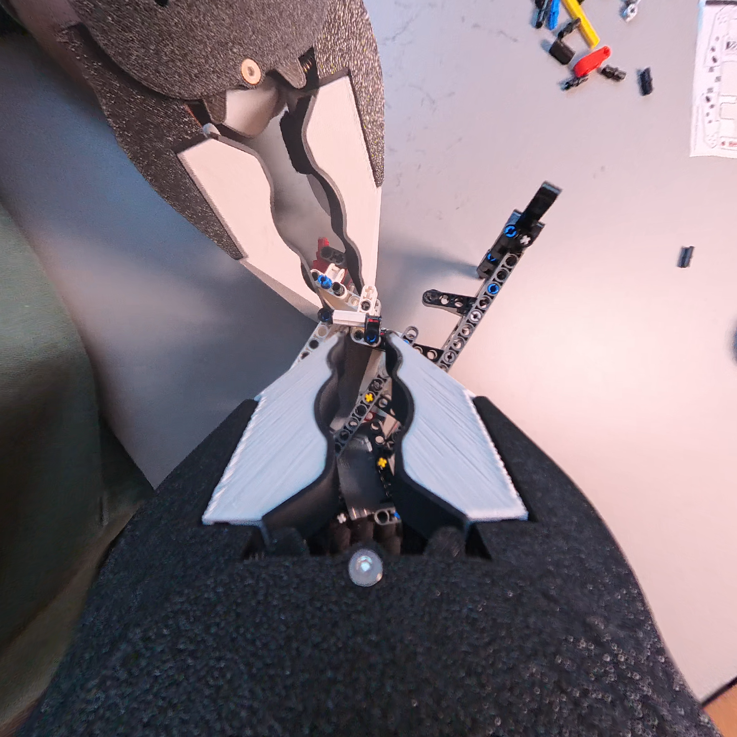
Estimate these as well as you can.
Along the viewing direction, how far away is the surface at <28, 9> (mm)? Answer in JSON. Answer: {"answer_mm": 112}
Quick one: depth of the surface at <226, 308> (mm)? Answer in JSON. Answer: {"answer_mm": 201}
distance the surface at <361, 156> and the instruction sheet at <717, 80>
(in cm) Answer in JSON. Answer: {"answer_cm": 30.9}
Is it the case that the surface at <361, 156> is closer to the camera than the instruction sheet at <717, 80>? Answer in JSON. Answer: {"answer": true}
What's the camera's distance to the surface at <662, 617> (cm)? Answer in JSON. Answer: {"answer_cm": 28.3}
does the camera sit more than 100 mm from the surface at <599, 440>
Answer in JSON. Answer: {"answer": true}
